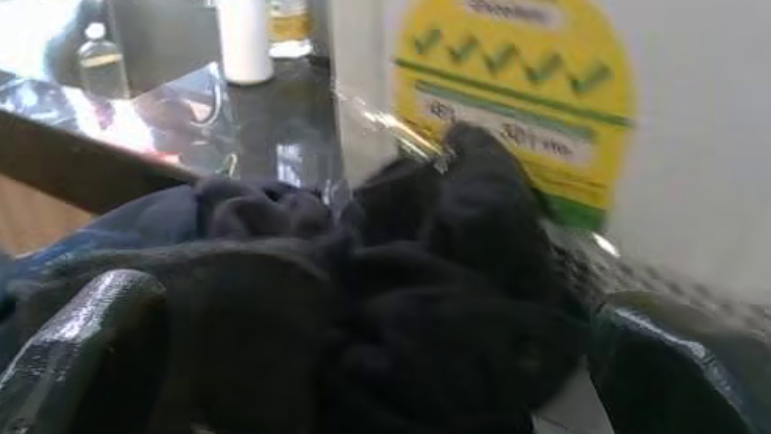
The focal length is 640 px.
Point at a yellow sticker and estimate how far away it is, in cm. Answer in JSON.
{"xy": [514, 85], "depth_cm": 20.1}
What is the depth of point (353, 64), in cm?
25.6
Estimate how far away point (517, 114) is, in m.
0.20
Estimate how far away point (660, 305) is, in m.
0.09
